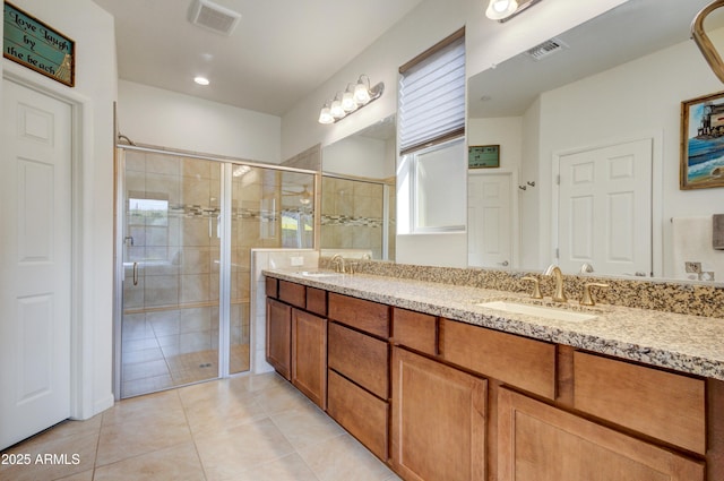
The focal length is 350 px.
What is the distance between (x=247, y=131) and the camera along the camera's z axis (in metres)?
3.96

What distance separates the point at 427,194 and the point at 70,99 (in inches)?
86.3

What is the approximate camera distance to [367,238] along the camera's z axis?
2.71m

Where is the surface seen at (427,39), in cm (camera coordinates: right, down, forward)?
(40, -124, 214)

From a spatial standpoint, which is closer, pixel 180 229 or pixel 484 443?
pixel 484 443

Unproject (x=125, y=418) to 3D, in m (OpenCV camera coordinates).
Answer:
(-1.45, 1.08, 2.12)

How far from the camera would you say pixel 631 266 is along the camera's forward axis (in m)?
1.25

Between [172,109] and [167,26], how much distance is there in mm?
1168

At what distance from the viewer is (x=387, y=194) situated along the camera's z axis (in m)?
2.47

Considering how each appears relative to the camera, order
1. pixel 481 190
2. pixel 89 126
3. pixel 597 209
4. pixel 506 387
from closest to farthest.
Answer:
pixel 506 387 → pixel 597 209 → pixel 481 190 → pixel 89 126

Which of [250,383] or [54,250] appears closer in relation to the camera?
[54,250]

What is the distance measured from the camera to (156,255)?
266 cm

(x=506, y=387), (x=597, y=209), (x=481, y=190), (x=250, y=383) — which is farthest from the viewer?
(x=250, y=383)

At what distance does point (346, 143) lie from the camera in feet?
9.59

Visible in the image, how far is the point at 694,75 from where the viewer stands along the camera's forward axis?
1105 mm

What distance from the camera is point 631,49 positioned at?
4.10ft

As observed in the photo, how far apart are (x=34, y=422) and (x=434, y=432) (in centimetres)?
219

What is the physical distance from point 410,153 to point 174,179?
1.84 meters

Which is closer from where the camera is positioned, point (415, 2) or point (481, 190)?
point (481, 190)

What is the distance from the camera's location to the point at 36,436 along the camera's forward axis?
75.4 inches

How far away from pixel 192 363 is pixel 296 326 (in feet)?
3.60

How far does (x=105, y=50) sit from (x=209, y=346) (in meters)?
2.22

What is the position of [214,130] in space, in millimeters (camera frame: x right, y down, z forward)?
(-1593, -1184, 3744)
